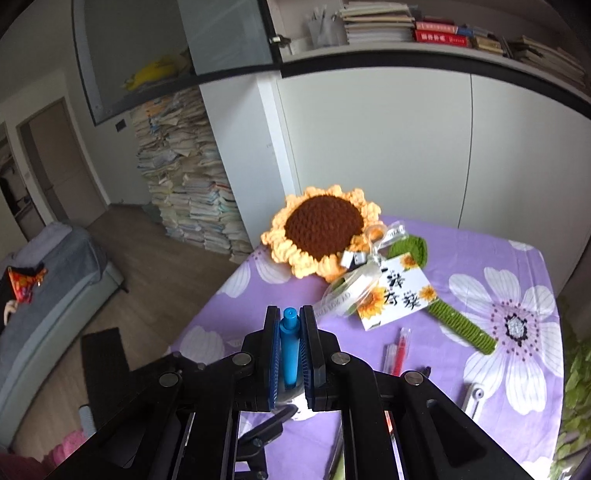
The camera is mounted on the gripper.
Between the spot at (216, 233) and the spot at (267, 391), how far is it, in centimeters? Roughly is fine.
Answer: approx 127 cm
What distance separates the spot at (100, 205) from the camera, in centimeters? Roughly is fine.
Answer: Looks like 277 cm.
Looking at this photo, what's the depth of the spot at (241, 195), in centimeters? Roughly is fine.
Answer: Estimated at 85 cm.
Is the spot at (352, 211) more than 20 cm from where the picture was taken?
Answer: Yes.
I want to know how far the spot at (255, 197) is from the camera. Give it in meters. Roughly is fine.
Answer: About 0.82 m.
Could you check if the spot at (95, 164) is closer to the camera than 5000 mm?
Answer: Yes.
